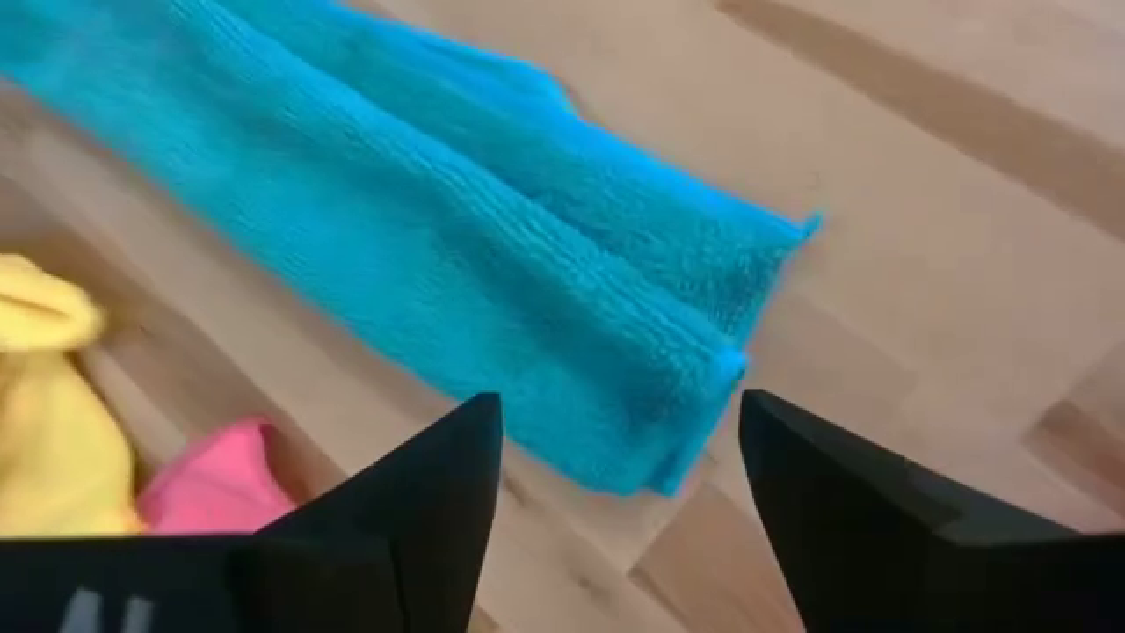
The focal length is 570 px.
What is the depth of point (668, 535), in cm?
15.5
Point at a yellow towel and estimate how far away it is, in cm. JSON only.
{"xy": [64, 449], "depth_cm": 23.6}
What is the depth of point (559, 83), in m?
0.15
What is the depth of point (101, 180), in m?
0.23
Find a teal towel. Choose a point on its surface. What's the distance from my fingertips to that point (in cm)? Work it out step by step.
Where the fingertips would meet: pixel (623, 415), depth ≈ 10.9 cm
Teal towel: pixel (524, 257), depth ≈ 15.6 cm
Ahead = object depth − fingertip depth = 15.6 − 10.9 = 4.7 cm
Right of the fingertips ≈ -2.2 cm
Down from the fingertips ≈ -3.5 cm
Straight-line distance = √(ahead² + right² + down²) = √(4.7² + (-2.2)² + (-3.5)²) = 6.3 cm
